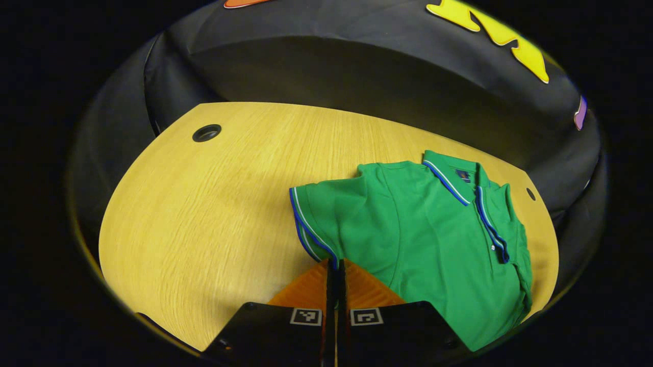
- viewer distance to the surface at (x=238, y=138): 7.6 inches
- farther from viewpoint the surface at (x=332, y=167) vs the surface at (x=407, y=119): the surface at (x=407, y=119)
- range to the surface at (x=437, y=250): 4.8 inches
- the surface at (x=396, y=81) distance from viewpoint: 7.6 inches
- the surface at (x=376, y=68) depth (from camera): 7.1 inches
